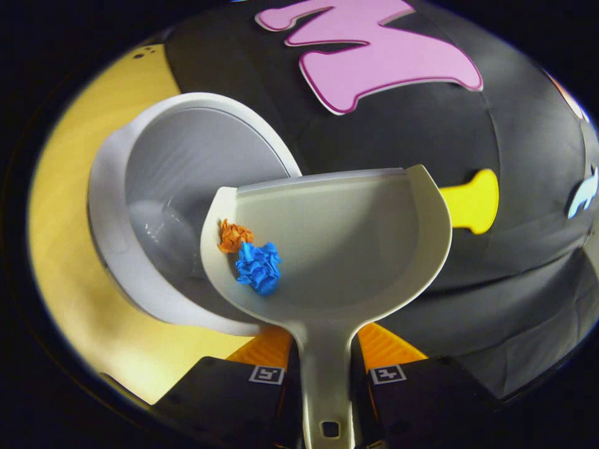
farther object (the dustpan located at x=349, y=243 | pixel x=488, y=296) = pixel x=488, y=296
pixel x=220, y=268 depth estimate = 14.8 cm
pixel x=345, y=104 depth (from camera) = 23.9 cm
pixel x=457, y=328 range from camera = 38.6 cm
distance camera to pixel x=274, y=279 = 16.1 cm
distance camera to pixel x=314, y=367 = 8.3 cm
sensor-to-pixel x=429, y=251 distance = 13.0 cm
pixel x=488, y=296 / the dustpan located at x=349, y=243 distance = 63.9 cm
